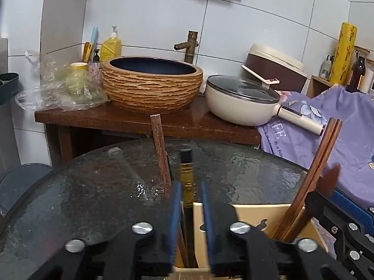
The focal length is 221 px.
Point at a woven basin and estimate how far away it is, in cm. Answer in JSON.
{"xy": [153, 84], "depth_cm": 66.2}
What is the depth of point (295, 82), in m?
0.918
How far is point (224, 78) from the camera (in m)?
0.848
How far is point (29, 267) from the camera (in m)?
0.203
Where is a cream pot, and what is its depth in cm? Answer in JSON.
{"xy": [243, 102], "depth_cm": 70.3}
